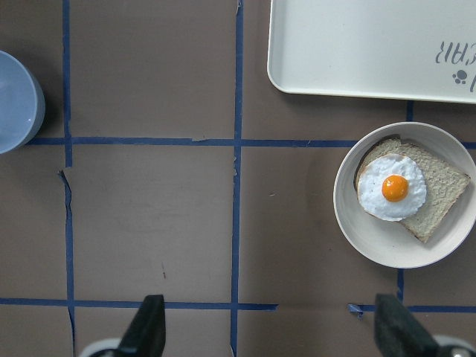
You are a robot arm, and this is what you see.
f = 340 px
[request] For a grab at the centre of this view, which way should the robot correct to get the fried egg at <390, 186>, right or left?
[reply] right
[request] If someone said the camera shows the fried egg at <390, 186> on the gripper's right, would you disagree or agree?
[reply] agree
